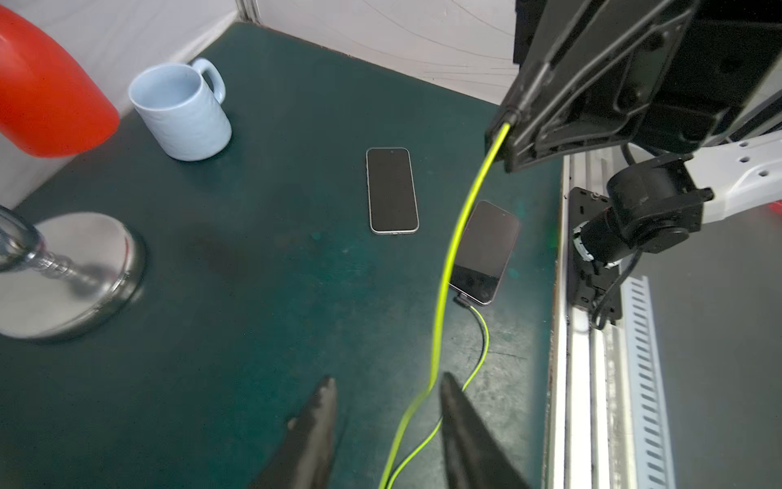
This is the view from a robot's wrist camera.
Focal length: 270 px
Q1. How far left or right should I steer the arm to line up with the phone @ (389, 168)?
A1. Right 4mm.

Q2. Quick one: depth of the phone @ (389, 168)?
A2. Around 445mm.

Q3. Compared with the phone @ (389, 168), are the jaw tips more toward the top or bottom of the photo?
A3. Bottom.

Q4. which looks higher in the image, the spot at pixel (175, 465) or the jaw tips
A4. The jaw tips.

